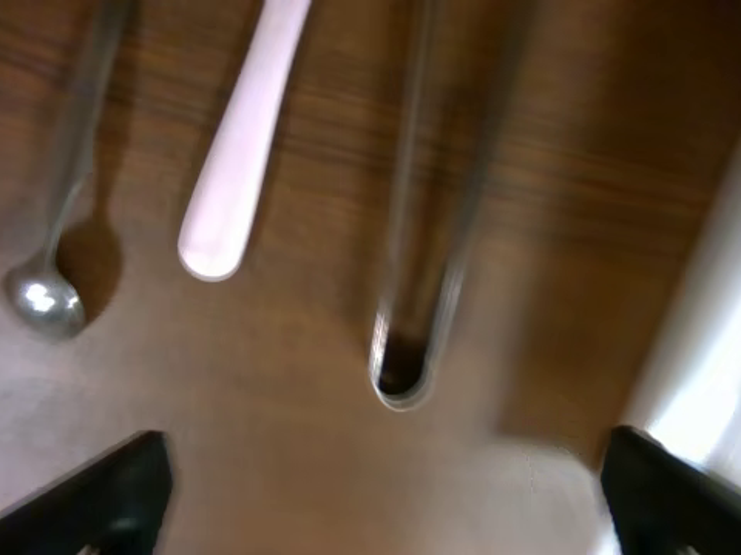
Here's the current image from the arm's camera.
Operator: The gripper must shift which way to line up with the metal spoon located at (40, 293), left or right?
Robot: left
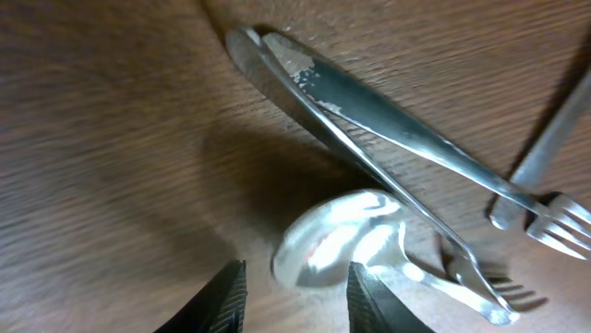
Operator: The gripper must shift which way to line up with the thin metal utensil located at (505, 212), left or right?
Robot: right
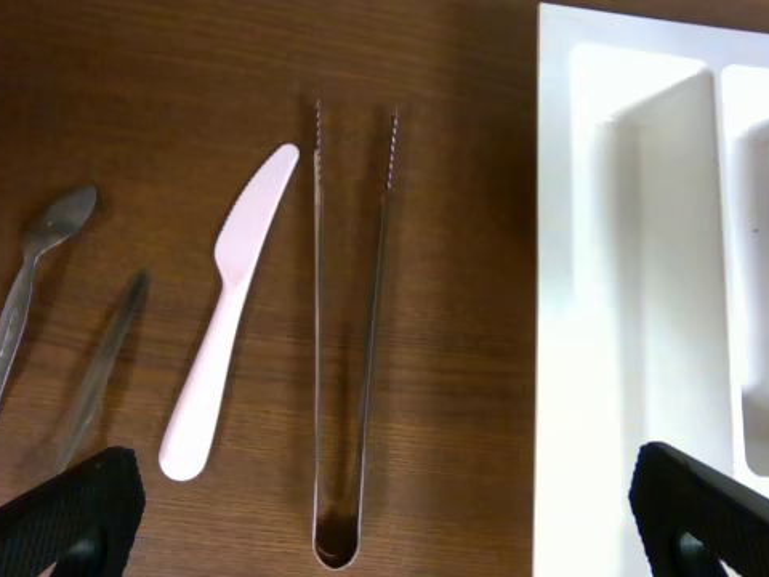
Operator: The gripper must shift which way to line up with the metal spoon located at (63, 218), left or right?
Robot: left
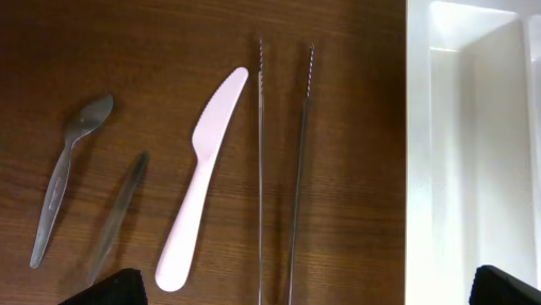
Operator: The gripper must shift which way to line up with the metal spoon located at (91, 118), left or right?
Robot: left
